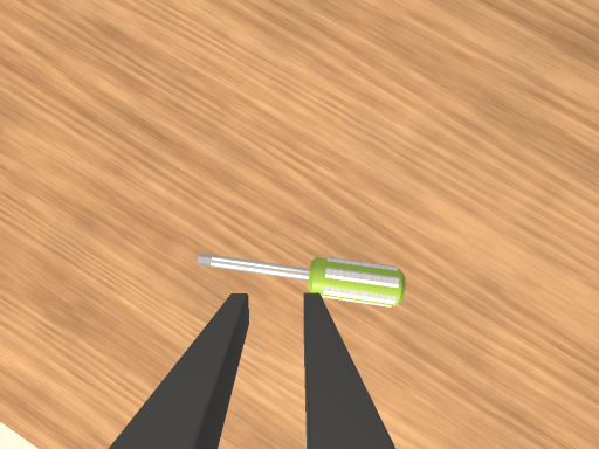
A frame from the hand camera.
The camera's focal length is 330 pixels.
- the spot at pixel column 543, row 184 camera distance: 0.218 m
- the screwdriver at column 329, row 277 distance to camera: 0.202 m
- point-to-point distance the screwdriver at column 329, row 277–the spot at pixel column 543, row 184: 0.157 m
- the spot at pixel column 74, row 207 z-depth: 0.240 m
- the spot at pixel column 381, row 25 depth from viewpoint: 0.227 m
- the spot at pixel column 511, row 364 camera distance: 0.217 m
